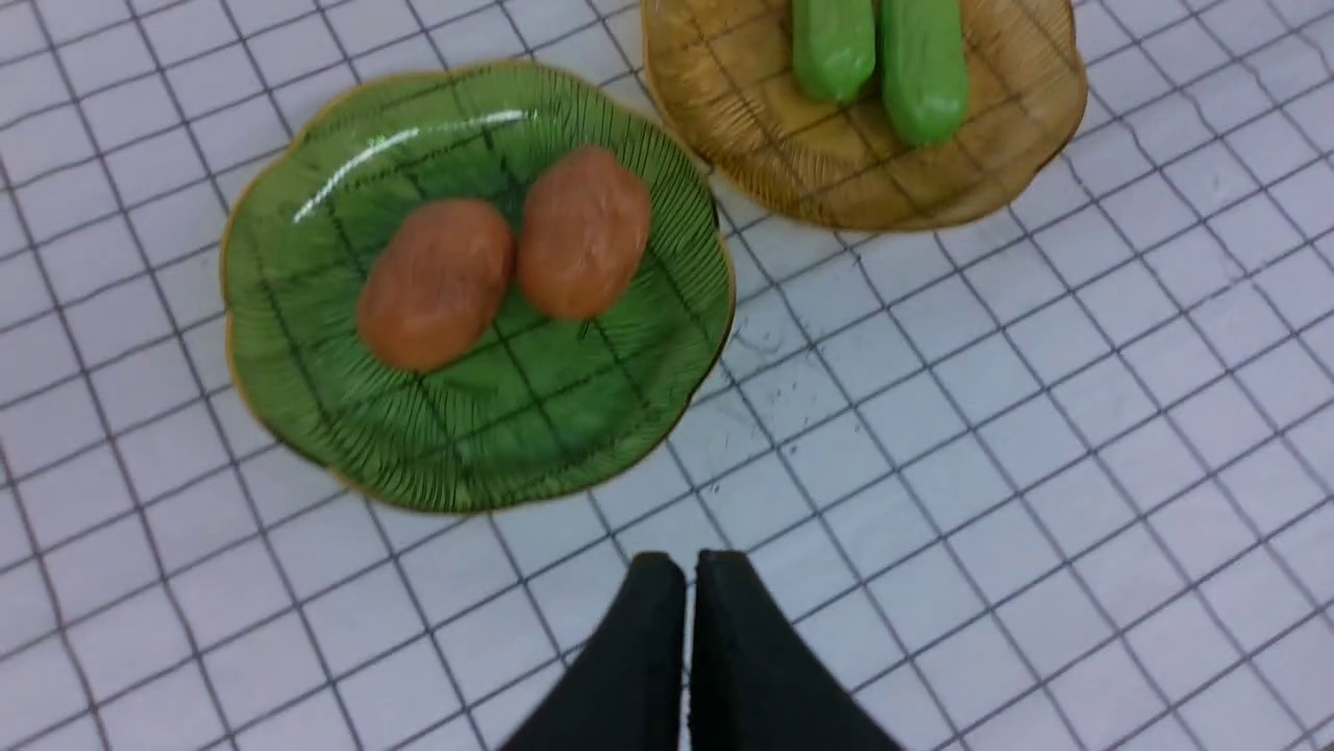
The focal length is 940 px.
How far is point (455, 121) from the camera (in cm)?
50.5
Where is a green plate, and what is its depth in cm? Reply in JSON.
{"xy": [502, 431], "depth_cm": 47.2}
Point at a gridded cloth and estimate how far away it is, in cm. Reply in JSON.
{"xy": [1003, 444], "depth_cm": 49.2}
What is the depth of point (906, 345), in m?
0.507
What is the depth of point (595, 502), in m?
0.466
